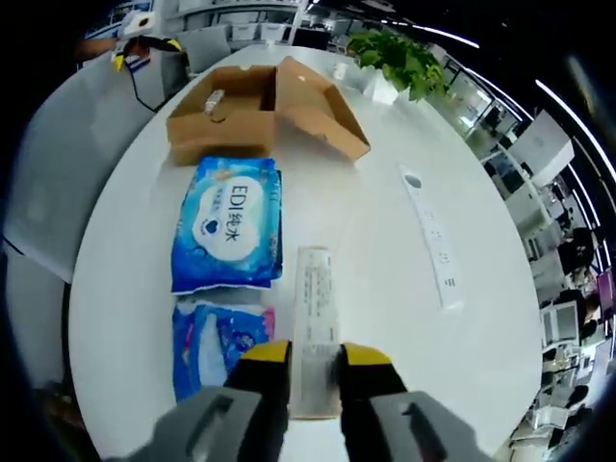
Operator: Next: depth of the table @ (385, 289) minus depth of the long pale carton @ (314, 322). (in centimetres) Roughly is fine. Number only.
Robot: 13
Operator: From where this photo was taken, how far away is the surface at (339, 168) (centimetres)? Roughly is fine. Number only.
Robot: 32
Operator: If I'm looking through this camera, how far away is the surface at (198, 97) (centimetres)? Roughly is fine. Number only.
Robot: 26
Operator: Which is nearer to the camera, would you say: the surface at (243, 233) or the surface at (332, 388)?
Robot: surface at (332, 388)
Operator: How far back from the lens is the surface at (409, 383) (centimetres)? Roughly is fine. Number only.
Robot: 19
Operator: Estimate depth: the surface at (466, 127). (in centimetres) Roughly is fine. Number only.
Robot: 353
